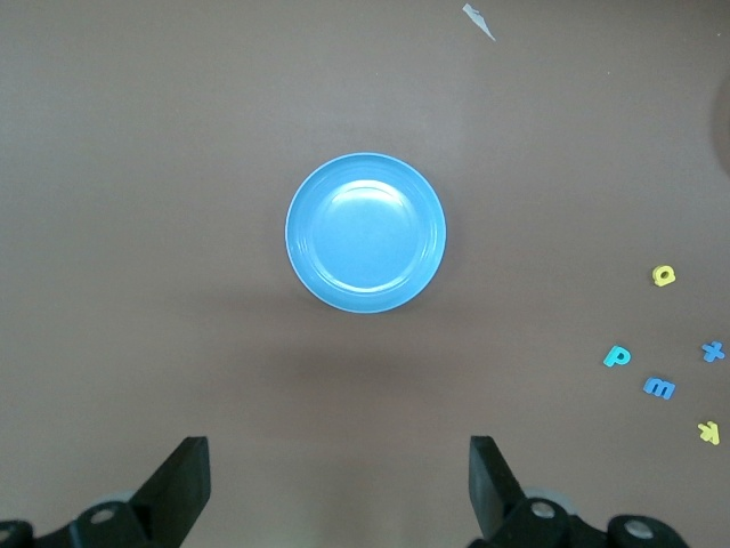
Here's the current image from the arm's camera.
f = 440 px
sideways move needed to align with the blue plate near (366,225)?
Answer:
7 mm right
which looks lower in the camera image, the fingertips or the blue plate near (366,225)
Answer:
the fingertips
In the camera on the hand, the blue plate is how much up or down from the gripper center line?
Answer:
95 mm up
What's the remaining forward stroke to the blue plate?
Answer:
407 mm
